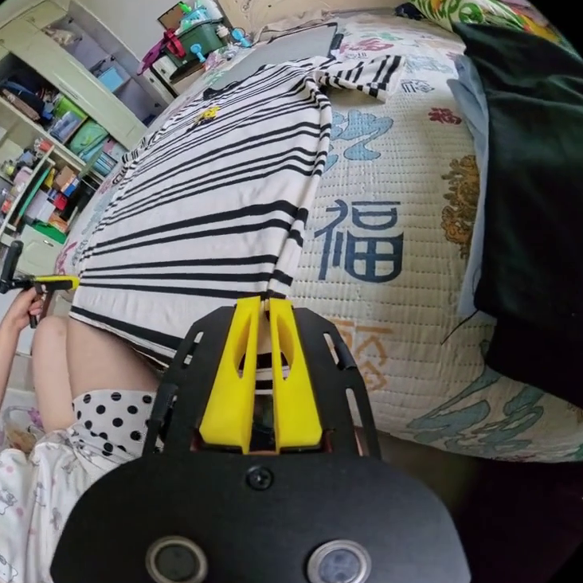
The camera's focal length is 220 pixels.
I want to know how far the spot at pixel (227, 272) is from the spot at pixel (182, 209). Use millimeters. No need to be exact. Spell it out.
Two hundred fifty-two millimetres.

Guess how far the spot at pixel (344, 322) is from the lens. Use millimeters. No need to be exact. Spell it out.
Three hundred seventeen millimetres.

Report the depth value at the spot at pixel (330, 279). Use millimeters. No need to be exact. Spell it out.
Three hundred thirty-nine millimetres.

